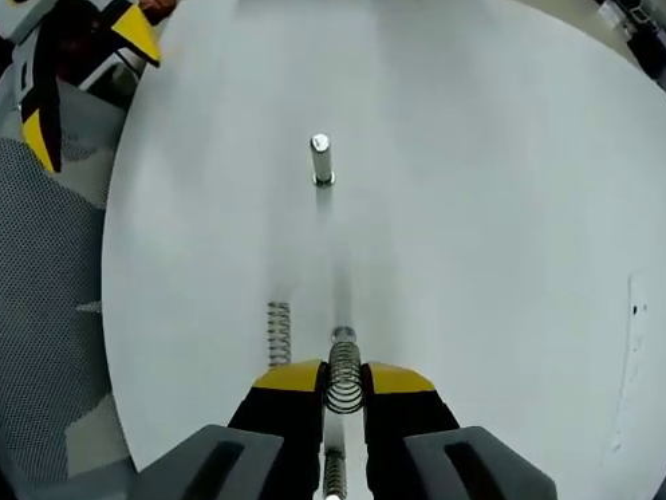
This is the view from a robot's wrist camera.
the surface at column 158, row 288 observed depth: 0.202 m
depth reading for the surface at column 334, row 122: 0.219 m
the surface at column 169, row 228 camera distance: 0.209 m
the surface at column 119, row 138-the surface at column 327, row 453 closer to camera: The surface at column 327, row 453
